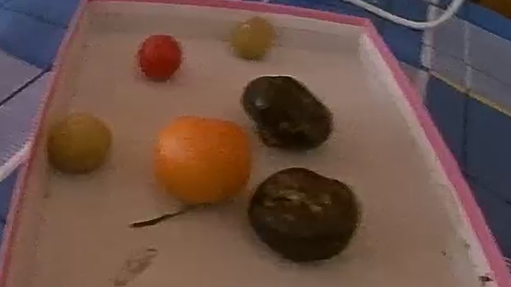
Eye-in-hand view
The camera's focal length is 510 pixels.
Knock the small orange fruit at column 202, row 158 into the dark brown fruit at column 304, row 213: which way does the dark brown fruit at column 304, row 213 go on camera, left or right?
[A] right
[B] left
A
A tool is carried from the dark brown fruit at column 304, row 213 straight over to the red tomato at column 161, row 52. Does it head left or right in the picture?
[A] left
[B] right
A
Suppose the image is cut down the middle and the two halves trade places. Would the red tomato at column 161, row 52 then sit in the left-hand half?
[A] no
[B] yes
A
